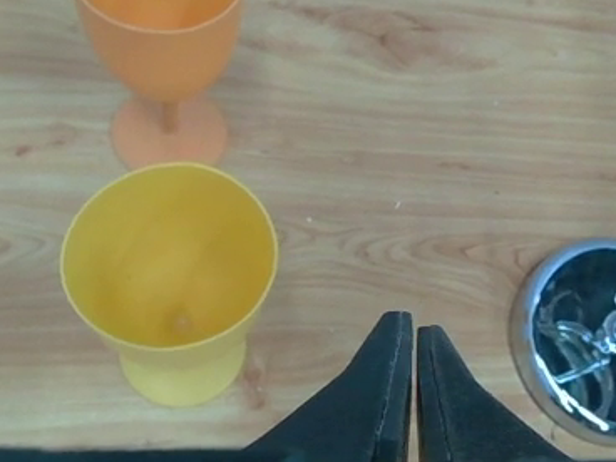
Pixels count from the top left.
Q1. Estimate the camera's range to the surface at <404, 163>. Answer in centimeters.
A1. 52 cm

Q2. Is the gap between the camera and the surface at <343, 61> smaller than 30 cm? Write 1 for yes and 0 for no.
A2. 0

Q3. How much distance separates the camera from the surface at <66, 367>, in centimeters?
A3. 44 cm

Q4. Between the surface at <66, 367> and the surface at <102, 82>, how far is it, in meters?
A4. 0.19 m

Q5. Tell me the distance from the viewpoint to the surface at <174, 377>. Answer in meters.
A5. 0.44 m

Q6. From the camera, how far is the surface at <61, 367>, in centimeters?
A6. 44 cm

